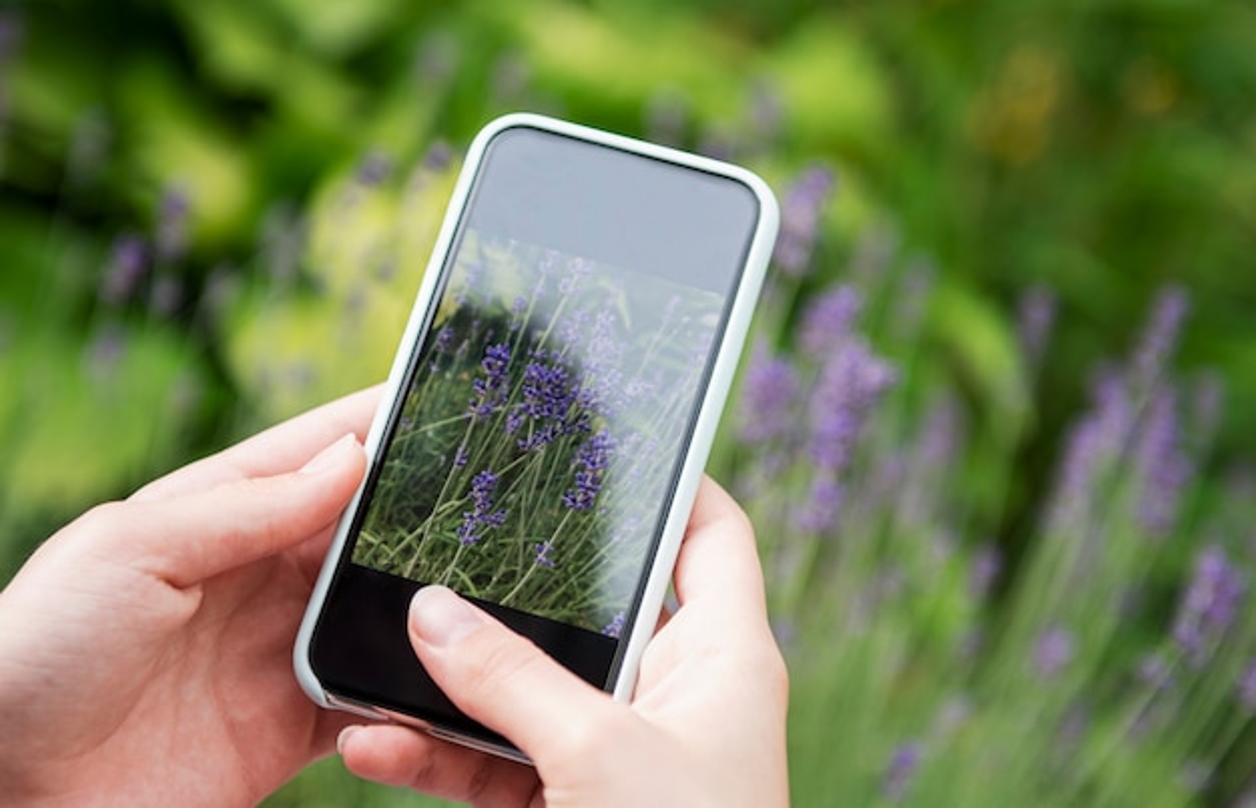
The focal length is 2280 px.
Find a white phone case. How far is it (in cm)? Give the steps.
Position in the image: (691, 458)
Endpoints: (408, 722), (691, 157)
Size in pixels = sqrt((691 - 408)**2 + (722 - 157)**2) = 632 px
True size ~ 15.1 cm
Distance from the camera = focal length * true size / size in pixels = 2280 * 15.1 / 632 = 54.5 cm
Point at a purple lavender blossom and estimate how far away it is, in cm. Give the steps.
Position in the image: (839, 426)
Endpoints: (811, 532), (861, 341)
Size in pixels = sqrt((861 - 811)**2 + (532 - 341)**2) = 197 px
True size ~ 5.6 cm
Distance from the camera = focal length * true size / size in pixels = 2280 * 5.6 / 197 = 64.8 cm
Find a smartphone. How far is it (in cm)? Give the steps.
Position in the image: (542, 416)
Endpoints: (404, 716), (663, 151)
Size in pixels = sqrt((663 - 404)**2 + (716 - 151)**2) = 622 px
True size ~ 15.0 cm
Distance from the camera = focal length * true size / size in pixels = 2280 * 15.0 / 622 = 55.0 cm
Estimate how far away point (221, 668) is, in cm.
55.6
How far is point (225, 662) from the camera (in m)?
0.557
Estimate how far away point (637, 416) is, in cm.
54.7
